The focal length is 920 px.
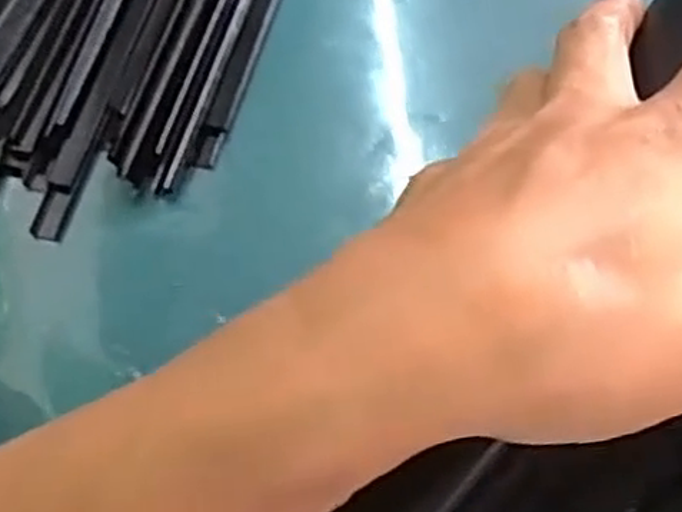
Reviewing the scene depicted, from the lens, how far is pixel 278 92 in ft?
1.271

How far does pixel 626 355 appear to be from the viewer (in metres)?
0.162

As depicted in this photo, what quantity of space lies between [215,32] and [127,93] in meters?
0.046

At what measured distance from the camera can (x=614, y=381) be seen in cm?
16.2

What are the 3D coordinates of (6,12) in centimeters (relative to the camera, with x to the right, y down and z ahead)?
(-14.6, -10.7, 39.7)

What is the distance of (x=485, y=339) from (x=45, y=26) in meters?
0.307

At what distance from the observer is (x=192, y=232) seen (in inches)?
14.52

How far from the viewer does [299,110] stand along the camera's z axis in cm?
38.8

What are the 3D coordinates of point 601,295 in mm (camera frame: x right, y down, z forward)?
(45, 7, 160)

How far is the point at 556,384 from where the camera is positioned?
15.9 cm

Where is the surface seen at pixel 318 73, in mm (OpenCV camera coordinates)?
(-10, -80, 394)

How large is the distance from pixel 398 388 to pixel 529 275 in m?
0.030

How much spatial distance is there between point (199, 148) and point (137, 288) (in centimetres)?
6.2

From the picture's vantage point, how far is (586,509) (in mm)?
294

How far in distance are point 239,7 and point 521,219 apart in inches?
10.47

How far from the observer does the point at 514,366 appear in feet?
0.509

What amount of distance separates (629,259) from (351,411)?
5.7 centimetres

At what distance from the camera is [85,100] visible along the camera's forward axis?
381 millimetres
